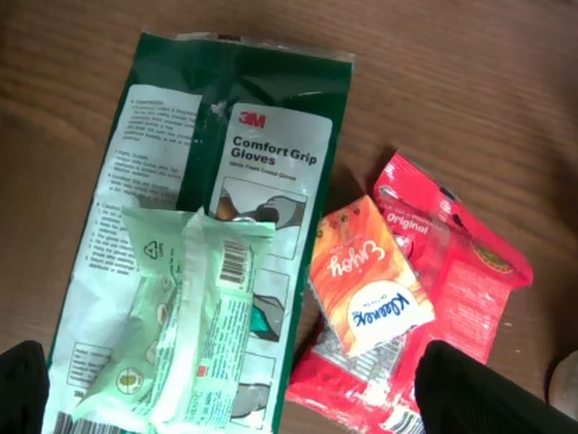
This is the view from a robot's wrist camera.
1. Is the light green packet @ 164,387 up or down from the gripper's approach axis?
down
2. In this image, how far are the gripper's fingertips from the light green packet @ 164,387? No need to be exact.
5 inches
